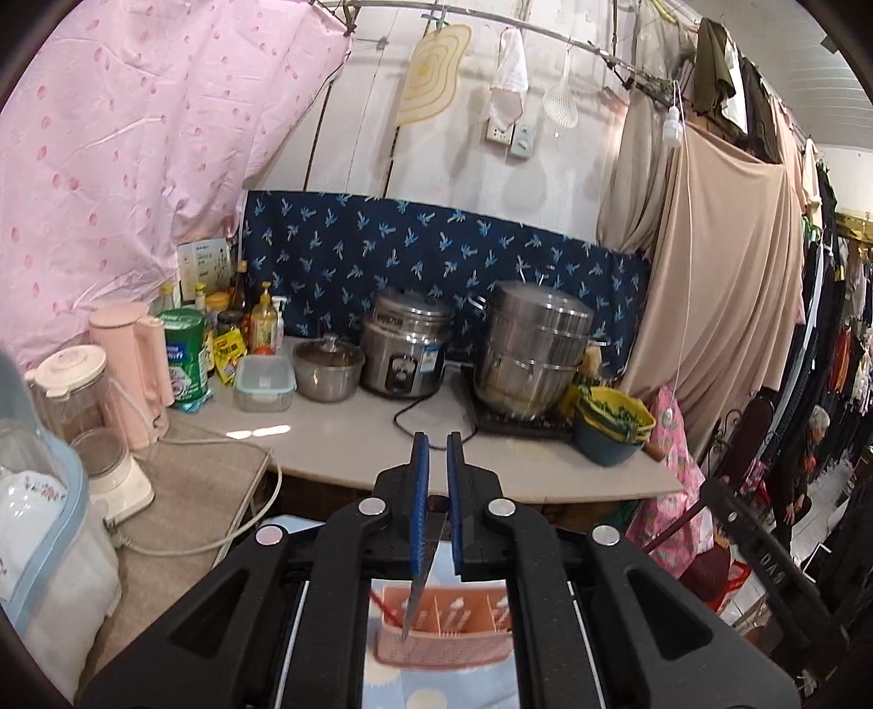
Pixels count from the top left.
Planning a pinch grasp on the steel steamer pot at (538, 328): how wide is it? No need to be exact. roughly 271 mm
Report the depth value at the small pot at (328, 365). No need to be exact. roughly 765 mm
